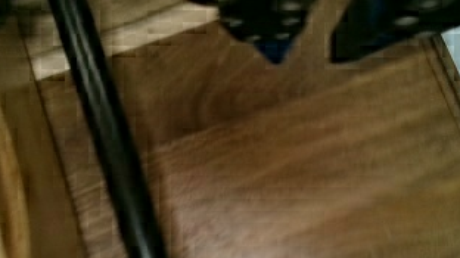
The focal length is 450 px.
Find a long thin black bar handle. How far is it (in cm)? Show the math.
Position in the image: (120, 161)
Edges: (107, 179), (141, 169)
Span in pixels = sqrt((141 - 107)^2 + (179 - 169)^2) = 35 px
Actual span: about 1.9 cm
Distance from the camera = focal length * actual span / span in pixels = 450 * 1.9 / 35 = 24.4 cm
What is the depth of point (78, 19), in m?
0.259
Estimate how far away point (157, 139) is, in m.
0.317
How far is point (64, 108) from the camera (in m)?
0.321
